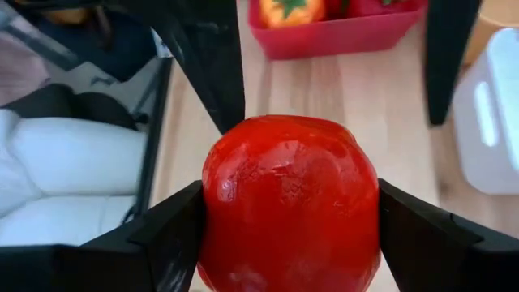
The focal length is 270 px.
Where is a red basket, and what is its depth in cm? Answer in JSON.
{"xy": [370, 33], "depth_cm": 29.0}
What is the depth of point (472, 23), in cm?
6.6
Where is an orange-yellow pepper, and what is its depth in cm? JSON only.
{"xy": [284, 12], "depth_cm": 29.3}
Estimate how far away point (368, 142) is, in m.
0.30
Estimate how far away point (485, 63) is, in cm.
22.3
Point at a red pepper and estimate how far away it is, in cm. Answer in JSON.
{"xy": [290, 186], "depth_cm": 8.3}
